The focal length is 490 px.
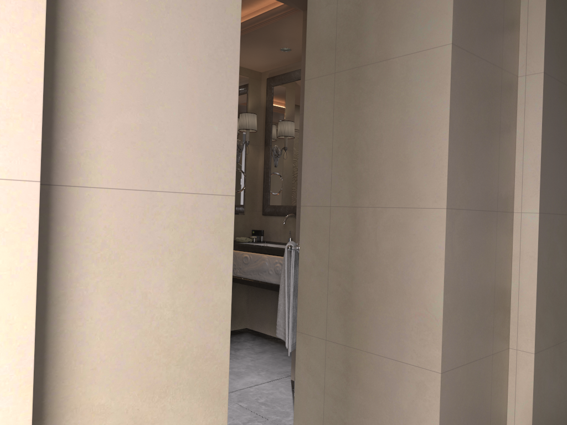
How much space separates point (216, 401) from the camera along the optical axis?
118 cm

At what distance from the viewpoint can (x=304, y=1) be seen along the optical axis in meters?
3.17

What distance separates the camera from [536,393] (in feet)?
7.33

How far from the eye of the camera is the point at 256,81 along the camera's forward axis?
477cm

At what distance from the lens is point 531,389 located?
7.26ft

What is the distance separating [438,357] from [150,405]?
3.99 feet

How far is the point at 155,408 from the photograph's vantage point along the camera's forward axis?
1075 mm

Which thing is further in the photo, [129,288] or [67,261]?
[129,288]

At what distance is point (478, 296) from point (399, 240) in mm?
417

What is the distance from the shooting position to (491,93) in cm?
211

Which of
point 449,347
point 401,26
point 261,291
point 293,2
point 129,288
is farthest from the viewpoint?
point 261,291

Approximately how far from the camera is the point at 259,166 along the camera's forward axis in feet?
15.7

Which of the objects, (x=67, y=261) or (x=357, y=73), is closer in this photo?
(x=67, y=261)

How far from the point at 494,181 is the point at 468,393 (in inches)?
35.7

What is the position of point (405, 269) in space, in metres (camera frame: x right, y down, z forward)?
(0.50, 0.23, 2.01)

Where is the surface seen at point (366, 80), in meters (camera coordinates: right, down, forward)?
(0.37, -0.59, 2.19)

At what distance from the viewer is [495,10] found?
212 cm

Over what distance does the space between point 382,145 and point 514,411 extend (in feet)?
4.50

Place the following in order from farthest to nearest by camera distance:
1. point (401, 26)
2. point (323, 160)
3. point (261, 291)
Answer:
point (261, 291) > point (323, 160) > point (401, 26)

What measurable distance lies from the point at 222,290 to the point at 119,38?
1.99 feet

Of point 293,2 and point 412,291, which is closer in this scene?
point 412,291

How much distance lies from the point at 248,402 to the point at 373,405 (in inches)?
40.3

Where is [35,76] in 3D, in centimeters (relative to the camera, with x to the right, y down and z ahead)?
(-40, -22, 80)
